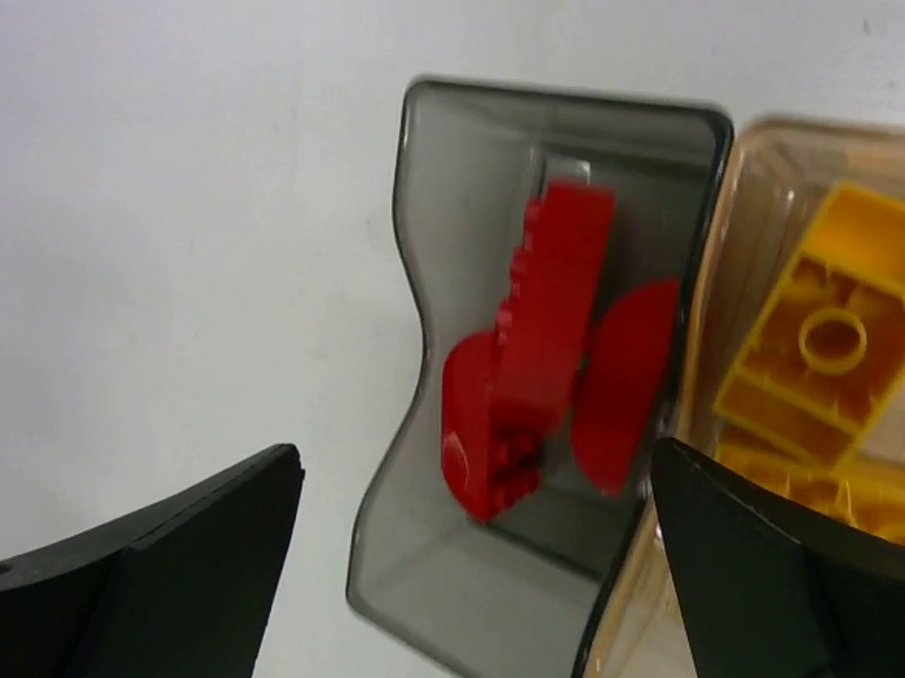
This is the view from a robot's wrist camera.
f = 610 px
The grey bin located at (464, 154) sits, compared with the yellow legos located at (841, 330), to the left in the photo.
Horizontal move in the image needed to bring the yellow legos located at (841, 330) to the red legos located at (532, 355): left.
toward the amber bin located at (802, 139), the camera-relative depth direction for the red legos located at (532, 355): closer
